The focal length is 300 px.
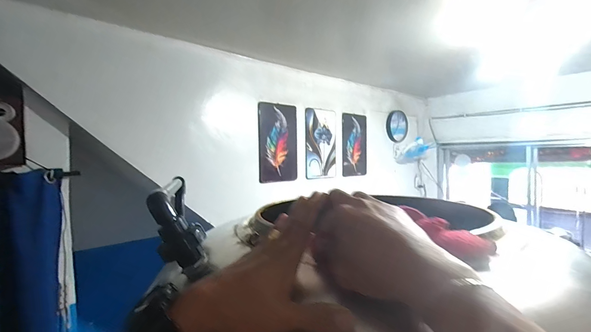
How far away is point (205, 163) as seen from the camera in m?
1.82

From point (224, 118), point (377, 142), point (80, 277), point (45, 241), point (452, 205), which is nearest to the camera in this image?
point (452, 205)

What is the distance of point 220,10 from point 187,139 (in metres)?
0.77

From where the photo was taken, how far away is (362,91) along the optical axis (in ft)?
8.18

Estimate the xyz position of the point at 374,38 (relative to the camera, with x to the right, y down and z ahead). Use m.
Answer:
(0.665, -1.071, 2.505)

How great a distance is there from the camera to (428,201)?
672mm

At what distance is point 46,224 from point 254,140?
1.11m

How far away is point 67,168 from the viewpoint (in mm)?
1313

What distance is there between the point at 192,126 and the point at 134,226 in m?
0.62

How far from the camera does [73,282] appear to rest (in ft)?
4.29

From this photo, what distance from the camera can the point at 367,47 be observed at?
2.54 meters

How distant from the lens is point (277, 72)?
6.243ft

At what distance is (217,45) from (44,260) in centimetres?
139.2

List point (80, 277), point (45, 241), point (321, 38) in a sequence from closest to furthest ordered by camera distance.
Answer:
point (45, 241), point (80, 277), point (321, 38)

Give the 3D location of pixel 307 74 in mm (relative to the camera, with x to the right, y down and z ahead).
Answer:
(86, -646, 2092)

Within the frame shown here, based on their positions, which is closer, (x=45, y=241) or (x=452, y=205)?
(x=452, y=205)

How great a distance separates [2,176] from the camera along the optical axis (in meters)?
1.10

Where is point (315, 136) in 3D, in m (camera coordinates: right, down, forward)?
(0.145, -0.217, 2.160)

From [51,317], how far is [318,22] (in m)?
2.28

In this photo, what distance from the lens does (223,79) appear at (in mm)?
1727

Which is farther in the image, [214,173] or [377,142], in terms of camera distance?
[377,142]

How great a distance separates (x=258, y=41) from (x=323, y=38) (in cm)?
58.0

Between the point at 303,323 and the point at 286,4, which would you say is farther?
the point at 286,4
